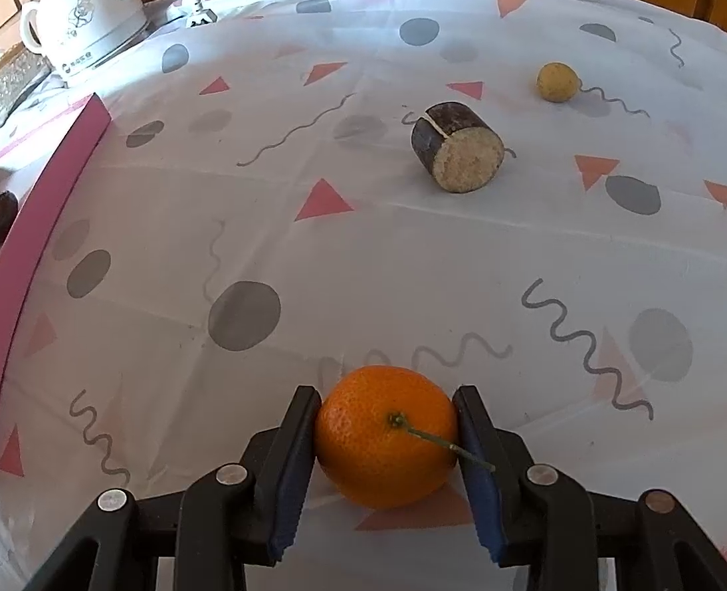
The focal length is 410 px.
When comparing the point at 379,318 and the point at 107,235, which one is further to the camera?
the point at 107,235

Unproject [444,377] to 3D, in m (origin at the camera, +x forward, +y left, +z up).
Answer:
(0.133, -0.027, -0.028)

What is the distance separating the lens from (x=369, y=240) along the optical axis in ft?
0.553

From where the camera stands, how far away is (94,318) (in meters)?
0.165

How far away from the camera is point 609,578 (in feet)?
0.279

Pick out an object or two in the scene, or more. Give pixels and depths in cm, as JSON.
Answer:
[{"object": "stemmed orange", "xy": [385, 435], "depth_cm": 9.4}, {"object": "small yellow fruit", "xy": [557, 82], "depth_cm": 19.9}, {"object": "bench", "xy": [527, 256], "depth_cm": 15.4}]

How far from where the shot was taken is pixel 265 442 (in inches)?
3.64

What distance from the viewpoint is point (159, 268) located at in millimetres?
175

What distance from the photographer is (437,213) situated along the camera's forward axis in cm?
17.2

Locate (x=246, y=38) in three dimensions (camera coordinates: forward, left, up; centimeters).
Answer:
(28.7, 10.2, 21.7)

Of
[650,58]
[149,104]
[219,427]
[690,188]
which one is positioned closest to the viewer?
[219,427]

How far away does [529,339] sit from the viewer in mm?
136

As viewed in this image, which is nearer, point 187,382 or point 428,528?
point 428,528

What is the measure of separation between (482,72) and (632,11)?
0.219 meters

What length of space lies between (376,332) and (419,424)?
5.3 centimetres

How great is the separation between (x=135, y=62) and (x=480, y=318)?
1.274ft

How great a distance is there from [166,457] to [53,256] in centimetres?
15.8

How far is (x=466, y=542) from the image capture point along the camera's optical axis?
101mm
